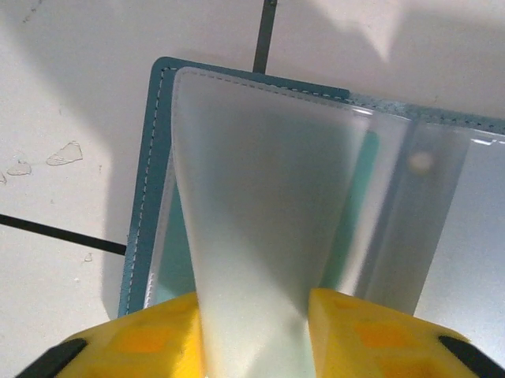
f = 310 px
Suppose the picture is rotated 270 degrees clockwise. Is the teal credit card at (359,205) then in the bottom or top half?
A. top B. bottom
A
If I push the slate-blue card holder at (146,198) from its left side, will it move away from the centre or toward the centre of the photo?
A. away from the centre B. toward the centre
B
